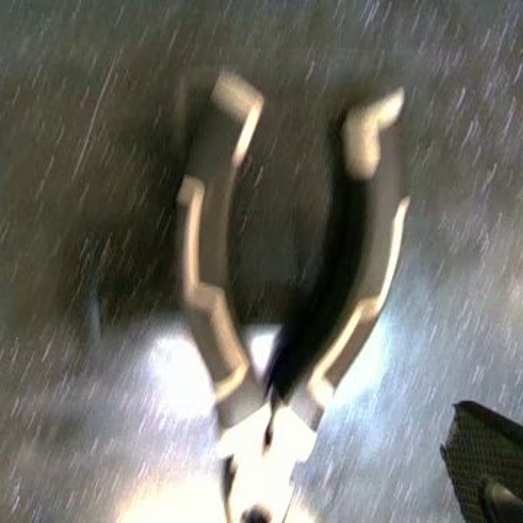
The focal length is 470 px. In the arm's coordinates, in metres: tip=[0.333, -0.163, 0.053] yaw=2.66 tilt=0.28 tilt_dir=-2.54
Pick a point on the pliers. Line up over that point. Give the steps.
Pliers: at (270, 407)
Where the gripper would land: (201, 378)
Gap right in the image ~ 0.021 m
Gap up in the image ~ -0.014 m
Image right, in the arm's axes = (cos(yaw), sin(yaw)) = (cos(2.66), sin(2.66)) = (-0.886, 0.463)
Image up, in the arm's axes = (-sin(yaw), cos(yaw)) = (-0.463, -0.886)
Move = gap right * image right + gap up * image up = 0.021 * (-0.886, 0.463) + (-0.014) * (-0.463, -0.886) = (-0.012, 0.022) m
New position = tip + move = (0.333, -0.163) + (-0.012, 0.022) = (0.321, -0.141) m
Distance to move = sqrt((-0.012)**2 + 0.022**2) = 0.025 m
Already lined up (within 0.02 m)? 0.025 >= 0.02, so no
